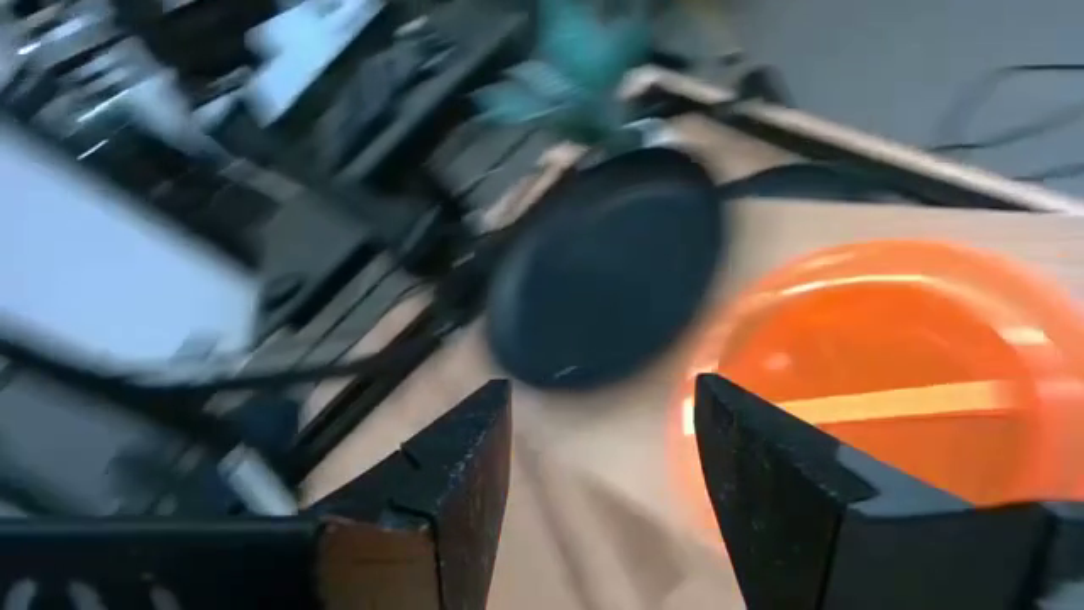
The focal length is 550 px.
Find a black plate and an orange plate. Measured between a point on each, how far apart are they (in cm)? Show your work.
Black plate: pixel (619, 278), depth ≈ 34.8 cm
Orange plate: pixel (896, 339), depth ≈ 24.0 cm
Gap in the image plane ≈ 11.4 cm
Depth gap = 34.8 − 24.0 = 10.8 cm
Straight-line distance = √(gap in the image plane² + depth gap²) = √(11.4² + 10.8²) = 15.7 cm
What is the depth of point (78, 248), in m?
2.82
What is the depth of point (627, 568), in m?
0.42
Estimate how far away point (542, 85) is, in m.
0.56
